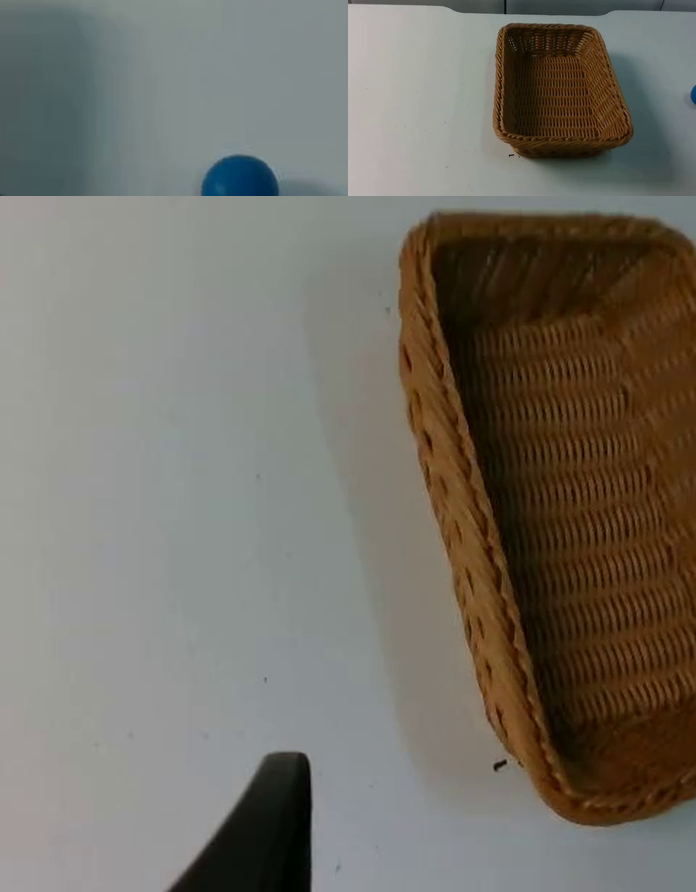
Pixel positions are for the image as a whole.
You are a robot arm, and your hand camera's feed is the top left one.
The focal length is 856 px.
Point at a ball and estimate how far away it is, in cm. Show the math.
Pixel: (241, 190)
Edge pixels: (201, 193), (279, 193)
Apparent size = 279 - 201 = 78 px
Actual size: about 4.4 cm
Depth = focal length * actual size / apparent size = 856 * 4.4 / 78 = 48.3 cm
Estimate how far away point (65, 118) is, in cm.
55.0
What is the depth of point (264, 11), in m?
0.573
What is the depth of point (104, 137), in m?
0.542
